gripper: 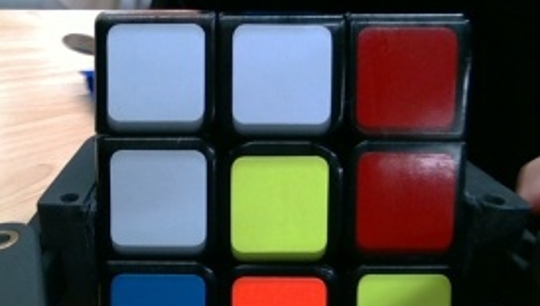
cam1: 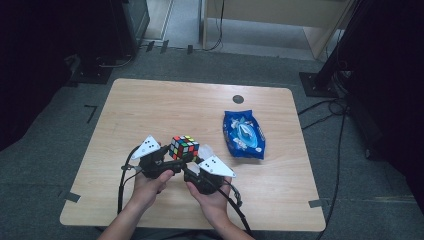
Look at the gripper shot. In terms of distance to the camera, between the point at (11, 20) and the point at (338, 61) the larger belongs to the point at (11, 20).
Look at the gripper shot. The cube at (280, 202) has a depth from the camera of three inches.
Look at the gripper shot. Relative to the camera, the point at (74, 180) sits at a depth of three inches.
